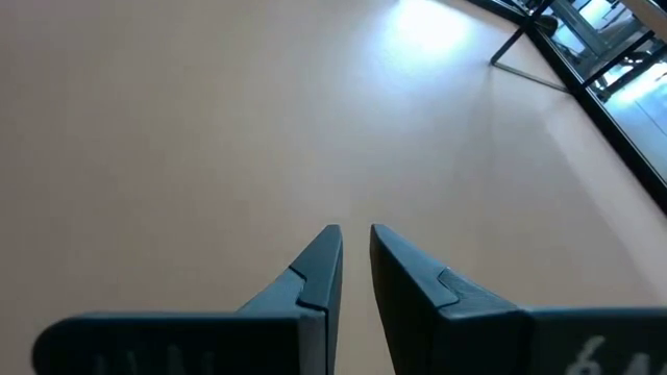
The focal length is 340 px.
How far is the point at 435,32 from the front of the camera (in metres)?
0.444

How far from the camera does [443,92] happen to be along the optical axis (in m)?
0.362

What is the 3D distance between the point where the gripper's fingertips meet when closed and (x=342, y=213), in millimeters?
104

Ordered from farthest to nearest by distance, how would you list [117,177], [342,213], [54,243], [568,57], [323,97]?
[568,57]
[323,97]
[342,213]
[117,177]
[54,243]

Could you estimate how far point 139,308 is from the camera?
0.139 m

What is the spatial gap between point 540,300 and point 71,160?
30.3 cm

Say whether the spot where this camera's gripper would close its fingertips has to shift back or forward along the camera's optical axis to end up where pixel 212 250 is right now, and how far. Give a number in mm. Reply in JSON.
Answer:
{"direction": "forward", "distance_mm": 56}

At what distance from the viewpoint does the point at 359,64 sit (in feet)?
1.058

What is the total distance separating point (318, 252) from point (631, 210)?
0.476 meters

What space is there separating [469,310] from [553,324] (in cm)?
2.4

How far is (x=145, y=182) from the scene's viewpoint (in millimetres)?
170

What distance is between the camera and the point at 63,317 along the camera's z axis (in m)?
0.127

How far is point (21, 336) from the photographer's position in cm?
11.9

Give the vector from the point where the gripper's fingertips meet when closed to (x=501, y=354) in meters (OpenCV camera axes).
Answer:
(0.011, 0.003, -0.066)

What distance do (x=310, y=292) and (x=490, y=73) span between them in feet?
1.541

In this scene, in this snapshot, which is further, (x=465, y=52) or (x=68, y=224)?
(x=465, y=52)

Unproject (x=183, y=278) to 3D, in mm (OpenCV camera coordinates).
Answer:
(-68, 41, 153)

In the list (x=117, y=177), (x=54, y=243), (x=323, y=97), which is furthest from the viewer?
(x=323, y=97)

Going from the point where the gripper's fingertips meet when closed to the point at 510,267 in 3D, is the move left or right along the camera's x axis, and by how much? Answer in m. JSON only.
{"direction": "right", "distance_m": 0.120}

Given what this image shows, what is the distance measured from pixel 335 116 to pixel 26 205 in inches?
7.45

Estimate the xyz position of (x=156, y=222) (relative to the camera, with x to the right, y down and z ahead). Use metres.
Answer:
(-0.085, 0.016, 0.161)

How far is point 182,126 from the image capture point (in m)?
0.199

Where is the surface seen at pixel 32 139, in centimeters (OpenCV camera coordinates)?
(-14.3, -2.3, 15.9)

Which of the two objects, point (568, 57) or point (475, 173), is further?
point (568, 57)

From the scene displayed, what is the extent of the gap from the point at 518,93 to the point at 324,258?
47.1 centimetres

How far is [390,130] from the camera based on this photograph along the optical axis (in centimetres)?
28.3

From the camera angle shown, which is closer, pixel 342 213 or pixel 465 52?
pixel 342 213
